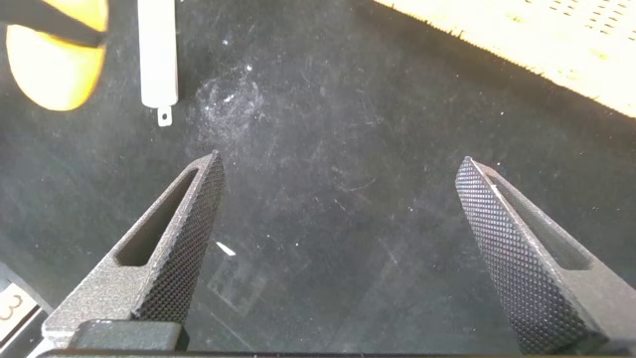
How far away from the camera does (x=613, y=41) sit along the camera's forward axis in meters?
0.180

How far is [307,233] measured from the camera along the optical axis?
29.8cm

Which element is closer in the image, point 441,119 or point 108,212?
point 441,119

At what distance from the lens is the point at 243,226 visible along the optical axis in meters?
0.315

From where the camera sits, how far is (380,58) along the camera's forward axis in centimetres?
28.3

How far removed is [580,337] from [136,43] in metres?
0.426

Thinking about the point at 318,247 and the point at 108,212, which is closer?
the point at 318,247

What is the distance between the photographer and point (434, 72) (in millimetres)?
270

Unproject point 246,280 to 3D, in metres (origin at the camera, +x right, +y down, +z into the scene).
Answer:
(-0.067, 0.096, 0.313)

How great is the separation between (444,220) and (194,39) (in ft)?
0.990

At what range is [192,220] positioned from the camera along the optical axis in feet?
0.336

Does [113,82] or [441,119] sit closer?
[441,119]

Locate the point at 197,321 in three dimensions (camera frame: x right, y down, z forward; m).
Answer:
(-0.121, 0.142, 0.327)

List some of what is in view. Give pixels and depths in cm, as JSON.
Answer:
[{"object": "mango", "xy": [55, 55], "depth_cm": 22.8}, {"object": "case", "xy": [159, 49], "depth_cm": 33.7}]

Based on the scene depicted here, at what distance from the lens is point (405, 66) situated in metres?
0.276

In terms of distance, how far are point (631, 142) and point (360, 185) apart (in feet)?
0.657

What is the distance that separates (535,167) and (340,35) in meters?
0.197

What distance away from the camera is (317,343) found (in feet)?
0.961
